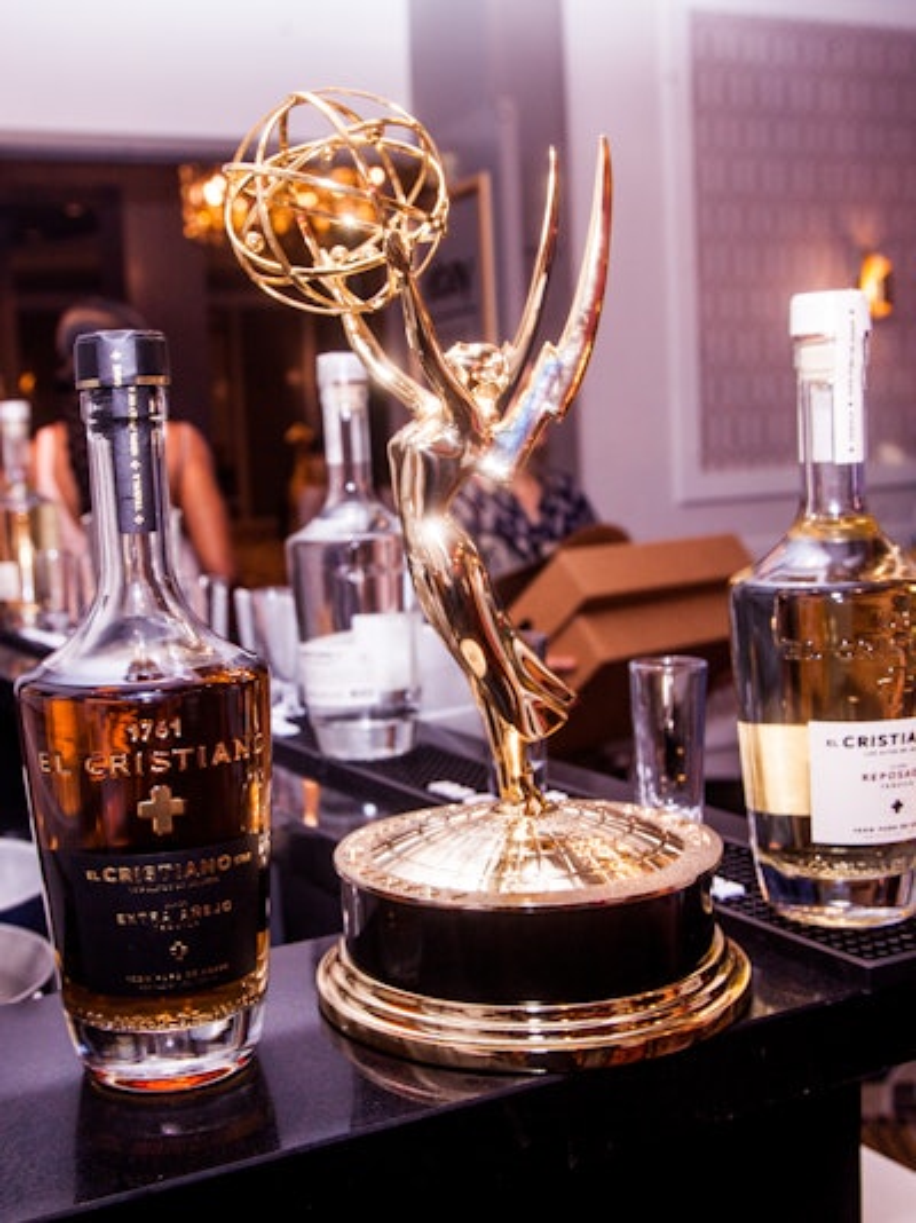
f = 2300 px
Grasp planning: width of the tall clear bottle seen at (147, 772)? About 9.1 centimeters.
What is the true length of the tall clear bottle seen at (147, 772), not its size in pixels? Approximately 29.4 centimeters.
Work out how long the winged female figure of trophy is. About 30.9 centimeters, I think.
In person, which is bigger, the shot glass seen at (669, 734) or the gold emmy statuette? It'd be the gold emmy statuette.
Who is nearer to the camera, the gold emmy statuette or the shot glass seen at (669, 734)? The gold emmy statuette sits closer.
